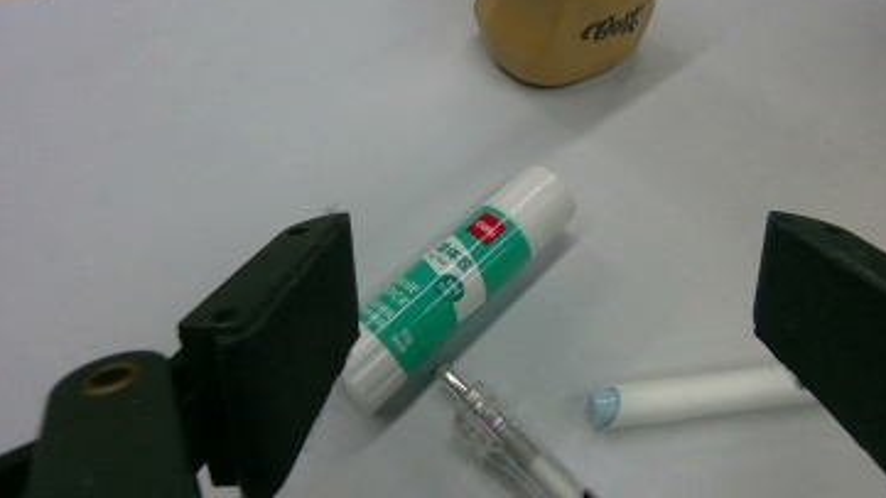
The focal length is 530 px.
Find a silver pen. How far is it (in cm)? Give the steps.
Location: (501, 442)
Edge pixels: (491, 459), (522, 428)
Size in pixels = √((522 - 491)² + (459 - 428)²) = 44 px
Physical size ≈ 1.3 cm
Distance from the camera = focal length × physical size / size in pixels = 530 × 1.3 / 44 = 15.7 cm
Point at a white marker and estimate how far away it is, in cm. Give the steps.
Location: (712, 393)
Edge pixels: (698, 377), (703, 416)
Size in pixels = √((703 - 698)² + (416 - 377)²) = 39 px
Physical size ≈ 1.2 cm
Distance from the camera = focal length × physical size / size in pixels = 530 × 1.2 / 39 = 16.3 cm
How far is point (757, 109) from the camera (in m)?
0.256
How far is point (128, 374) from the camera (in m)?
0.062
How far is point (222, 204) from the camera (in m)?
0.200
